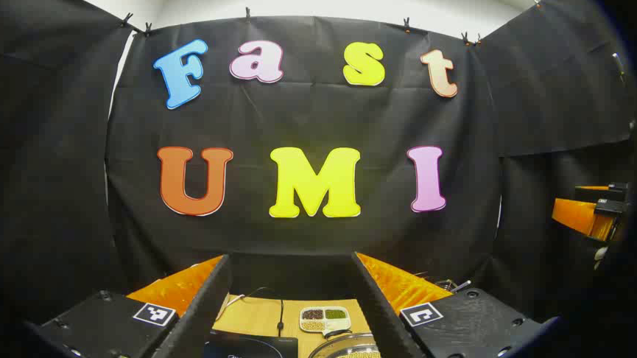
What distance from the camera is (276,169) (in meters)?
0.808

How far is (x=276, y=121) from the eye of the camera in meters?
0.801

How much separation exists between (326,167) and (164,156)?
2.005ft

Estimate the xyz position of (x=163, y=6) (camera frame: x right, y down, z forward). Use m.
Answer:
(-0.932, -1.178, 0.817)

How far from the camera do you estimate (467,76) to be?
88.6 cm

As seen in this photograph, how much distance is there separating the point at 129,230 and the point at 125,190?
0.618 feet

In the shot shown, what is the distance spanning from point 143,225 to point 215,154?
455 mm

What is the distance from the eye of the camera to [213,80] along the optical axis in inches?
29.79

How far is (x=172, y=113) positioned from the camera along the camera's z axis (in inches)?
29.20

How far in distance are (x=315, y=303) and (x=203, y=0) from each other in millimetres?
1763

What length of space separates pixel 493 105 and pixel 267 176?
3.697 feet

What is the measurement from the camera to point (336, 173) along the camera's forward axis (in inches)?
33.07

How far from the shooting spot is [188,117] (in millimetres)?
753

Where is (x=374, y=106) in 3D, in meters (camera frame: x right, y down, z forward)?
(0.221, -0.311, 0.849)

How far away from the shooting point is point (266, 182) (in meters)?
0.806

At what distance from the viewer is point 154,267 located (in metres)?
0.736

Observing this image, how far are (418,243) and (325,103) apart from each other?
0.740m

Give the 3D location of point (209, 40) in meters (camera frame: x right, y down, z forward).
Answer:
(-0.444, -0.645, 0.741)
